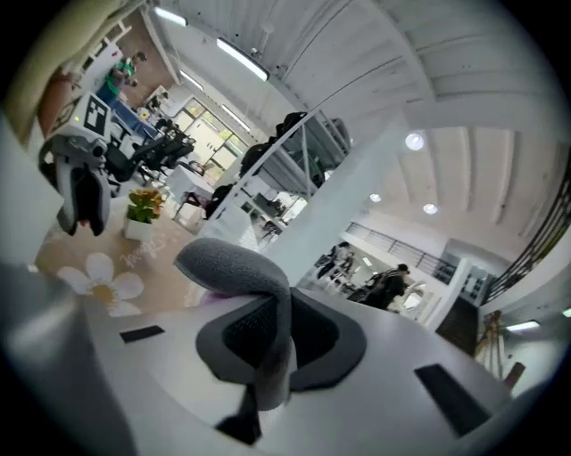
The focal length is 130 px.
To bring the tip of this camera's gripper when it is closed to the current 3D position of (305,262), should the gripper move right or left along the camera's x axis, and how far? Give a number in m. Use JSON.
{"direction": "right", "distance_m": 0.141}

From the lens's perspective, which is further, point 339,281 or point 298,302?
point 339,281

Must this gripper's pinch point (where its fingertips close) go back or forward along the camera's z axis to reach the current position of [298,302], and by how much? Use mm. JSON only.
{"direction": "back", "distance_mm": 19}

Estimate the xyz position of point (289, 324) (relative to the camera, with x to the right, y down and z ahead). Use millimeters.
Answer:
(3, 80, 93)

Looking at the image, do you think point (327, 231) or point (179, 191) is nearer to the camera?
point (327, 231)

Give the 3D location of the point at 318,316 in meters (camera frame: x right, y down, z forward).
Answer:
(0.020, 0.056, 0.071)

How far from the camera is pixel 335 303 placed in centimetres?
7.7

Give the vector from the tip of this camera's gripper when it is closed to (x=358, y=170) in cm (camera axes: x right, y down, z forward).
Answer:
(50.3, -42.3, 72.2)

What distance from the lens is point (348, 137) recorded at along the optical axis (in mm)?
1058

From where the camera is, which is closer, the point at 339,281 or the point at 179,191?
the point at 179,191

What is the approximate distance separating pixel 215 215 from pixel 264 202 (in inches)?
13.81

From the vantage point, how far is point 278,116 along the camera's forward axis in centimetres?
275.2

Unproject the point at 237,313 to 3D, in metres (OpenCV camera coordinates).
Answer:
(-0.028, 0.052, 0.067)

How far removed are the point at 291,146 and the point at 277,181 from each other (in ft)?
1.876

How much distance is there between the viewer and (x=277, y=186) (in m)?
2.128

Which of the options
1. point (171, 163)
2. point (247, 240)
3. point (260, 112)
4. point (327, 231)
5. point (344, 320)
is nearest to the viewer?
point (344, 320)

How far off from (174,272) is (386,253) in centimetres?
688.8

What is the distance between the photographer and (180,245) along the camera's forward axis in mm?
403

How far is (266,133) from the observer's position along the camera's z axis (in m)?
3.625

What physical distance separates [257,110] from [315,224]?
3916 mm

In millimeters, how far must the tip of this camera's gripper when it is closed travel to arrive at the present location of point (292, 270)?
823

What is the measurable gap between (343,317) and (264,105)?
393.8cm

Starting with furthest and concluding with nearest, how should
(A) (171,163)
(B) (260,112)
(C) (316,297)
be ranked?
1. (B) (260,112)
2. (A) (171,163)
3. (C) (316,297)

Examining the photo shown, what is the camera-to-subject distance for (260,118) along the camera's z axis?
3.284m

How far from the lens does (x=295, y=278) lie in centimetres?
90.9

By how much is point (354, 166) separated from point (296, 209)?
5.371m

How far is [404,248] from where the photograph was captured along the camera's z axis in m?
4.705
